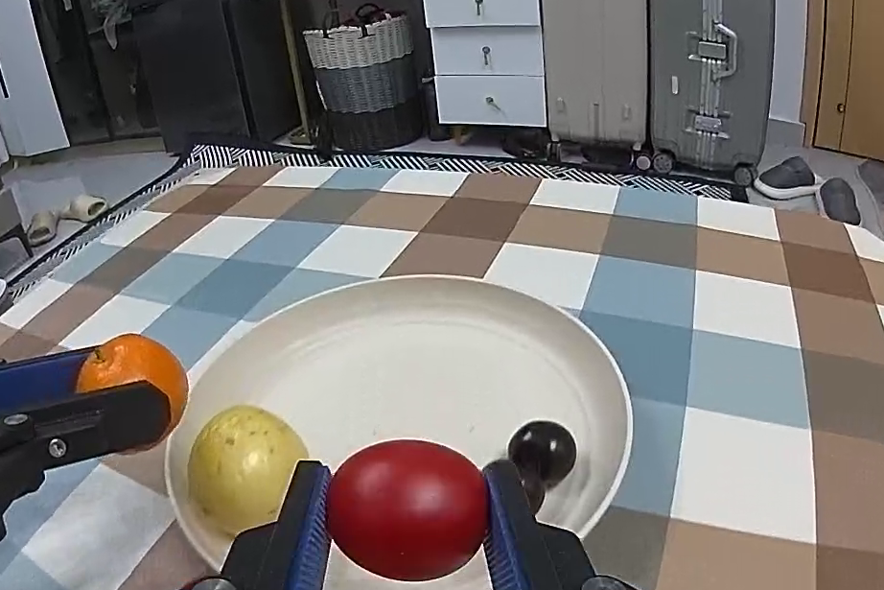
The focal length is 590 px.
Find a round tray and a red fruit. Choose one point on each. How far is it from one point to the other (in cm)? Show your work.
Round tray: at (453, 362), depth ~ 31.5 cm
Red fruit: at (406, 505), depth ~ 10.9 cm
Difference across the image ~ 3.3 cm
Depth difference = 31.5 - 10.9 = 20.6 cm
Distance = sqrt(difference across the image**2 + depth difference**2) = sqrt(3.3**2 + 20.6**2) = 20.9 cm
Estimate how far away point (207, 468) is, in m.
0.218
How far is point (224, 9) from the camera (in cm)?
211.2
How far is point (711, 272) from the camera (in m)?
0.364
